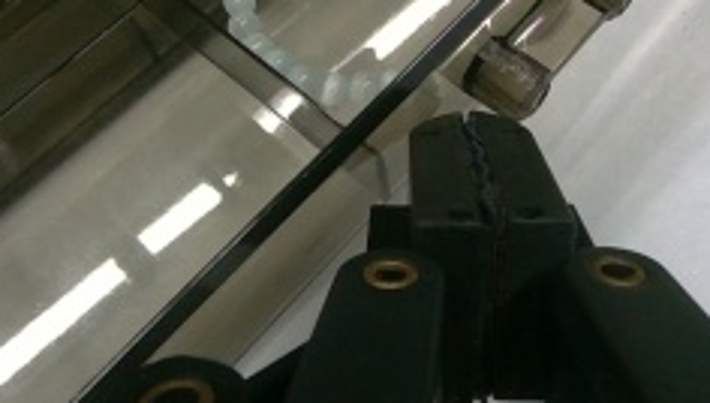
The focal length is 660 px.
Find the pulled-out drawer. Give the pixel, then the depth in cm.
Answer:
(142, 224), 15.2 cm

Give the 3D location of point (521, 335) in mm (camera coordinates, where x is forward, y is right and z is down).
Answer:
(76, 20, 16)

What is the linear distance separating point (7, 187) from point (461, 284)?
125 mm

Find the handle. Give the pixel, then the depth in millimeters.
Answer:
(549, 22), 101 millimeters

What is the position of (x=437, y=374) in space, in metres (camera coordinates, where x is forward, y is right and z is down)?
(0.062, 0.008, 0.016)

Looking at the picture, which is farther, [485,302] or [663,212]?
[663,212]

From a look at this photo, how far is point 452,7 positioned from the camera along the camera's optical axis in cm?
16.2

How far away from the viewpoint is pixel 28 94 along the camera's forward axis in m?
0.147

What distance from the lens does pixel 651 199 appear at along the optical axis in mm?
132

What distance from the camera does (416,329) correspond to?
0.206 feet

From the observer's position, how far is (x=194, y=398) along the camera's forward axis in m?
0.061

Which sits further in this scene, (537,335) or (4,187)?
(4,187)

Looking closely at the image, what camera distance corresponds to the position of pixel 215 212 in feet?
0.493

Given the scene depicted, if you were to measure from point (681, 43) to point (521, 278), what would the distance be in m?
0.102

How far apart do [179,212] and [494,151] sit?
0.285ft

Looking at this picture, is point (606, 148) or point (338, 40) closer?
point (606, 148)

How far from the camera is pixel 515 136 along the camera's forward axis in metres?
0.092

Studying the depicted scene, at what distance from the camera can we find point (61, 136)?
159 mm

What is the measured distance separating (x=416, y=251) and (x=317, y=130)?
0.273ft
